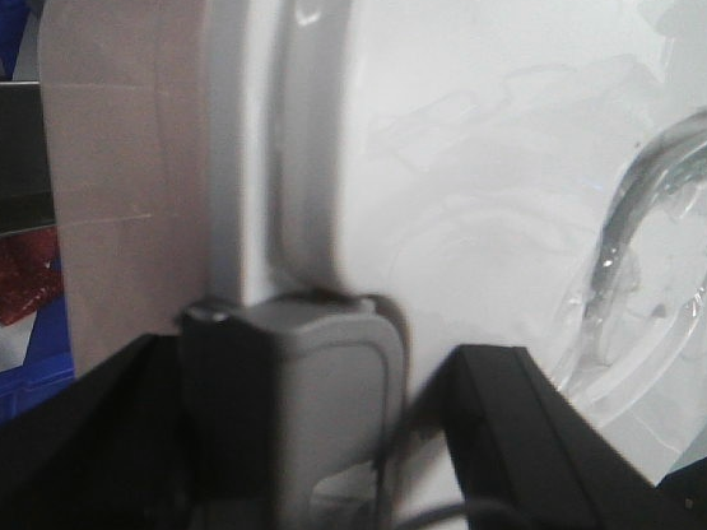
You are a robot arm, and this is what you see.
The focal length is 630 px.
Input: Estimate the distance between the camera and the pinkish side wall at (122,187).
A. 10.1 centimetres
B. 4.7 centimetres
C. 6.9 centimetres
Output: A
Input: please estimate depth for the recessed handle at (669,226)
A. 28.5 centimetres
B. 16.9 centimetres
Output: B
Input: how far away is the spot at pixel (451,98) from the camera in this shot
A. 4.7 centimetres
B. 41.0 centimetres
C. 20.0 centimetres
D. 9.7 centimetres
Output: D
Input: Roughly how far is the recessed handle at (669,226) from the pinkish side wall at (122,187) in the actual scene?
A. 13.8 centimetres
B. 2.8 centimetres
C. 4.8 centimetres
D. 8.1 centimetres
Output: A
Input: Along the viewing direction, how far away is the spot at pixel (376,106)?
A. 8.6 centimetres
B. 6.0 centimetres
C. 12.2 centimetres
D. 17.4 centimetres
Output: A
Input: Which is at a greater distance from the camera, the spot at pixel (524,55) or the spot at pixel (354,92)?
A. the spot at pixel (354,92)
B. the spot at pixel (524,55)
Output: B
